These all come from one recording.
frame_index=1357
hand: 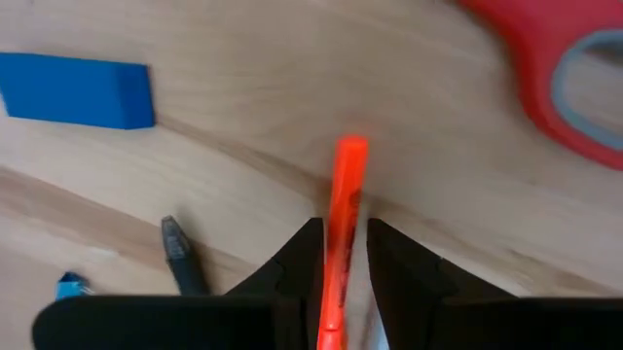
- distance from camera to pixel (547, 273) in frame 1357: 11 centimeters
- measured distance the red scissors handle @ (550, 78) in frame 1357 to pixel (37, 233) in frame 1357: 20 centimeters
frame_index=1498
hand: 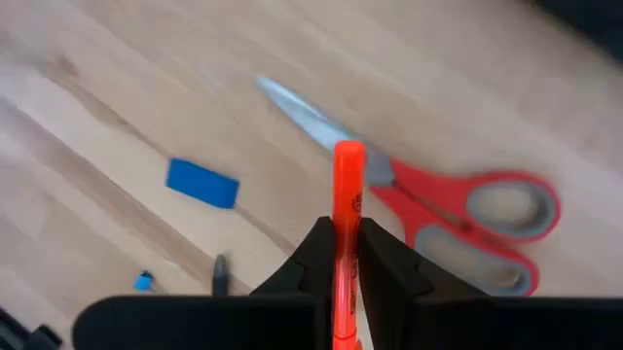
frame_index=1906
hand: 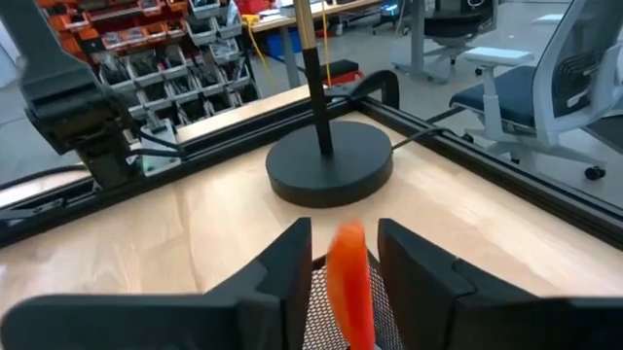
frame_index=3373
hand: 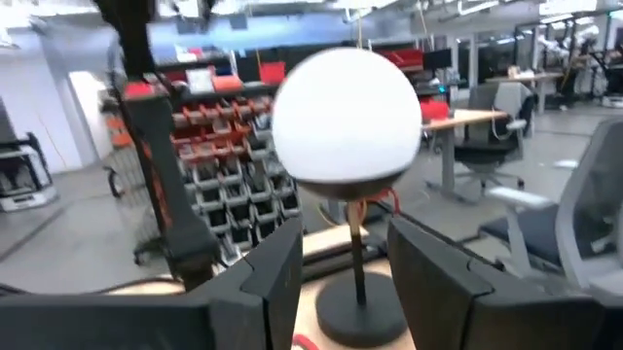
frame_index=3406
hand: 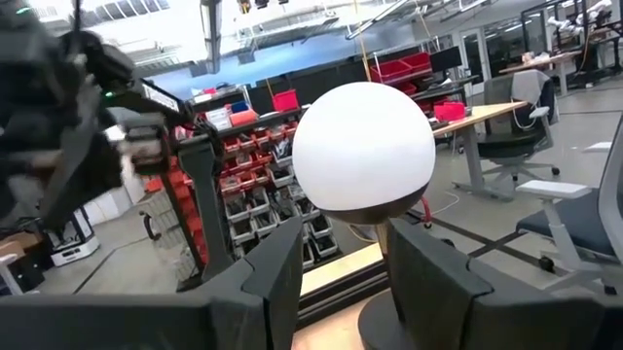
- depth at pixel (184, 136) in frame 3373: 207 centimeters
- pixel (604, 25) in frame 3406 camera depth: 485 centimeters
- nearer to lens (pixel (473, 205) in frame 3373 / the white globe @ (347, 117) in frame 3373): the white globe @ (347, 117) in frame 3373
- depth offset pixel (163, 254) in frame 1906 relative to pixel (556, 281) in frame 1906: 9 centimeters
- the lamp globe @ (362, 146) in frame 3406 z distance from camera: 38 centimeters
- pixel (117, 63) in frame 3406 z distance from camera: 35 centimeters
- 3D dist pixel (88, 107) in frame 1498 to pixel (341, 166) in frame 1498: 23 centimeters
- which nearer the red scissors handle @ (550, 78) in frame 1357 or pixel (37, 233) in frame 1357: the red scissors handle @ (550, 78) in frame 1357
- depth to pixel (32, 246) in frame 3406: 401 centimeters
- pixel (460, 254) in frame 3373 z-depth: 8 centimeters
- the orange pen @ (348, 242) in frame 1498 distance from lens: 10 centimeters
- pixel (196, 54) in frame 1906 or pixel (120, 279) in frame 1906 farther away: pixel (196, 54) in frame 1906
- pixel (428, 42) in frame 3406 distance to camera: 503 centimeters
